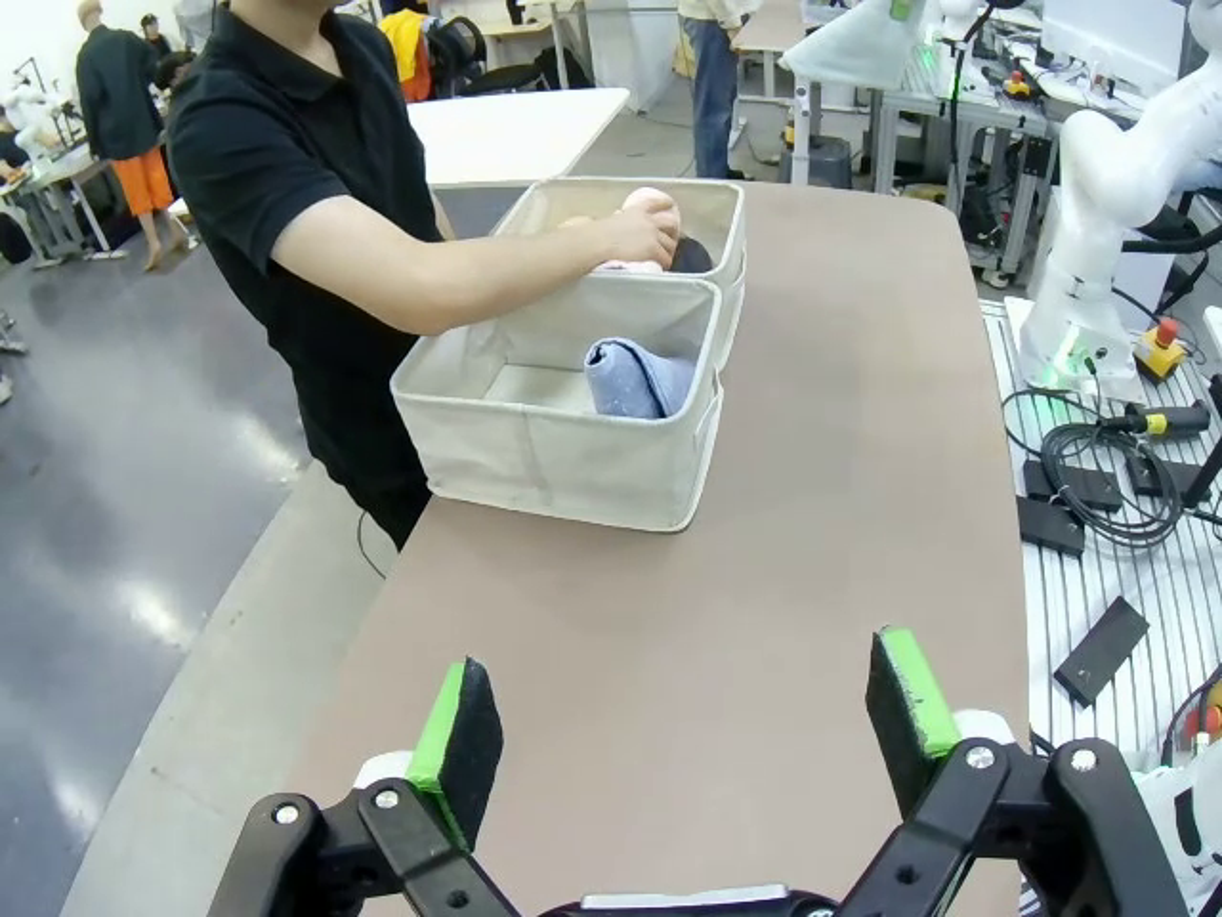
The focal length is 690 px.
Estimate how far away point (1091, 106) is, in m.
1.66
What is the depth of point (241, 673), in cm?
155.3
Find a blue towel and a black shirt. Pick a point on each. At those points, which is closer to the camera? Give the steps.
Blue towel: at (634, 383), depth ≈ 56.3 cm
Black shirt: at (117, 62), depth ≈ 252.0 cm
Compare the depths: 56.3 < 252.0
Closer: blue towel
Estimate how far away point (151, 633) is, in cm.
165.8
